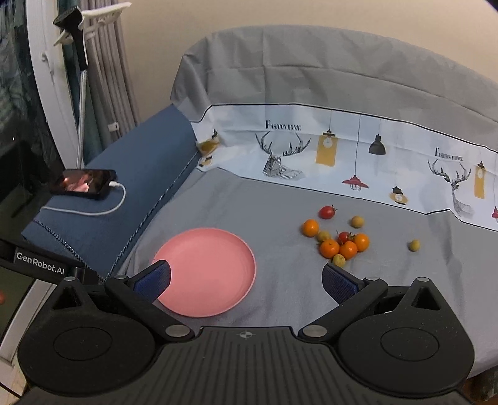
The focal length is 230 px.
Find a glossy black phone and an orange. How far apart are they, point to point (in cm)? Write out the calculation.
Glossy black phone: pixel (89, 183), depth ≈ 37.7 cm
Orange: pixel (329, 248), depth ≈ 43.9 cm
Offset across the image ≈ 48.6 cm
Depth offset = 43.9 - 37.7 = 6.2 cm
Distance = √(offset across the image² + depth offset²) = √(48.6² + 6.2²) = 49.0 cm
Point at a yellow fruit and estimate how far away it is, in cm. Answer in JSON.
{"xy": [357, 221], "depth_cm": 49.3}
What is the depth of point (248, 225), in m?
0.526
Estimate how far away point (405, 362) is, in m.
0.038
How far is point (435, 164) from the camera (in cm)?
58.4
